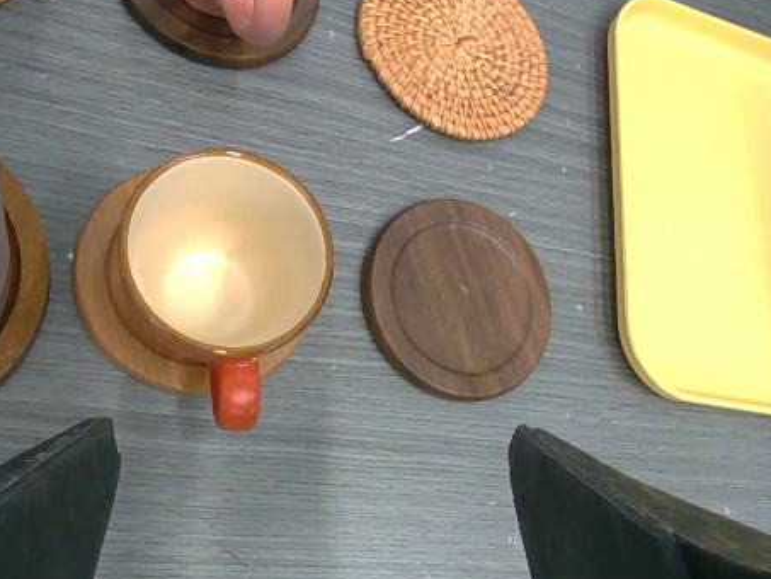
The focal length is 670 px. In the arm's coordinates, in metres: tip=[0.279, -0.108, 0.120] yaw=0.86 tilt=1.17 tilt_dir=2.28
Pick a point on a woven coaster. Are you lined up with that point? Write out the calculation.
Woven coaster: pixel (451, 43)
Spot straight below the gripper: (218, 475)
Error right in the image ≈ 0.098 m
Error up in the image ≈ 0.204 m
Image right, in the arm's axes = (cos(yaw), sin(yaw)) = (cos(0.86), sin(0.86)) = (0.652, 0.758)
Image up, in the arm's axes = (-sin(yaw), cos(yaw)) = (-0.758, 0.652)
Move = error right × image right + error up × image up = 0.098 × (0.652, 0.758) + 0.204 × (-0.758, 0.652) = (-0.091, 0.207) m
Target = tip + move = (0.279, -0.108) + (-0.091, 0.207) = (0.188, 0.099) m
Distance to move = √((-0.091)² + 0.207²) = 0.226 m
Lined up (within 0.02 m)? 0.226 ≥ 0.02, so no
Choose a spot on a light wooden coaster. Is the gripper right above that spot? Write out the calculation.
Light wooden coaster: pixel (172, 375)
Spot straight below the gripper: (218, 475)
Error right in the image ≈ -0.020 m
Error up in the image ≈ 0.034 m
Image right, in the arm's axes = (cos(yaw), sin(yaw)) = (cos(0.86), sin(0.86)) = (0.652, 0.758)
Image up, in the arm's axes = (-sin(yaw), cos(yaw)) = (-0.758, 0.652)
Move = error right × image right + error up × image up = -0.020 × (0.652, 0.758) + 0.034 × (-0.758, 0.652) = (-0.039, 0.007) m
Target = tip + move = (0.279, -0.108) + (-0.039, 0.007) = (0.240, -0.101) m
Distance to move = √((-0.039)² + 0.007²) = 0.040 m
Lined up (within 0.02 m)? 0.040 ≥ 0.02, so no
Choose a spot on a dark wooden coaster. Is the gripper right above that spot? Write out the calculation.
Dark wooden coaster: pixel (455, 288)
Spot straight below the gripper: (218, 475)
Error right in the image ≈ 0.095 m
Error up in the image ≈ 0.082 m
Image right, in the arm's axes = (cos(yaw), sin(yaw)) = (cos(0.86), sin(0.86)) = (0.652, 0.758)
Image up, in the arm's axes = (-sin(yaw), cos(yaw)) = (-0.758, 0.652)
Move = error right × image right + error up × image up = 0.095 × (0.652, 0.758) + 0.082 × (-0.758, 0.652) = (0.000, 0.125) m
Target = tip + move = (0.279, -0.108) + (0.000, 0.125) = (0.279, 0.017) m
Distance to move = √(0.000² + 0.125²) = 0.125 m
Lined up (within 0.02 m)? 0.125 ≥ 0.02, so no
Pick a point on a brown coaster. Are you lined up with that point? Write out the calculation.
Brown coaster: pixel (191, 33)
Spot straight below the gripper: (218, 475)
Error right in the image ≈ -0.023 m
Error up in the image ≈ 0.175 m
Image right, in the arm's axes = (cos(yaw), sin(yaw)) = (cos(0.86), sin(0.86)) = (0.652, 0.758)
Image up, in the arm's axes = (-sin(yaw), cos(yaw)) = (-0.758, 0.652)
Move = error right × image right + error up × image up = -0.023 × (0.652, 0.758) + 0.175 × (-0.758, 0.652) = (-0.148, 0.097) m
Target = tip + move = (0.279, -0.108) + (-0.148, 0.097) = (0.131, -0.011) m
Distance to move = √((-0.148)² + 0.097²) = 0.177 m
Lined up (within 0.02 m)? 0.177 ≥ 0.02, so no
